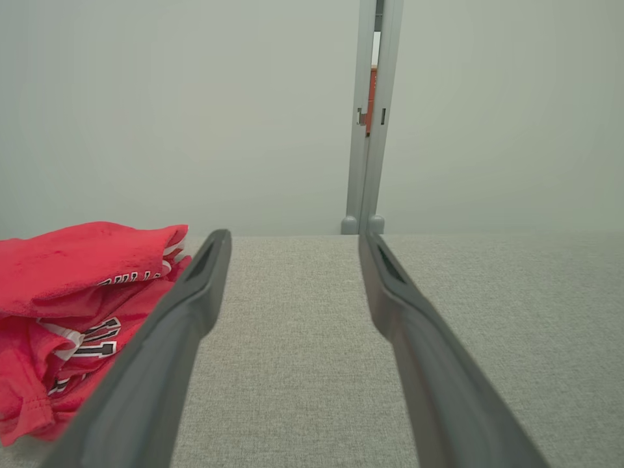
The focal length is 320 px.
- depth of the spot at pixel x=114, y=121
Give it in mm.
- It's 635 mm away.
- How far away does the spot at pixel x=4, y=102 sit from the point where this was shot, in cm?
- 58.8 cm or so.
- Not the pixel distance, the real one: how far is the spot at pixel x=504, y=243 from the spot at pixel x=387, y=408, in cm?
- Just about 33.1 cm.
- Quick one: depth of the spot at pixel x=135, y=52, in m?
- 0.578 m or so.
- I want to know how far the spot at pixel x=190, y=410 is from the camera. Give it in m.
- That's 0.226 m.
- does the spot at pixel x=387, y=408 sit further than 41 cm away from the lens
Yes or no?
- no
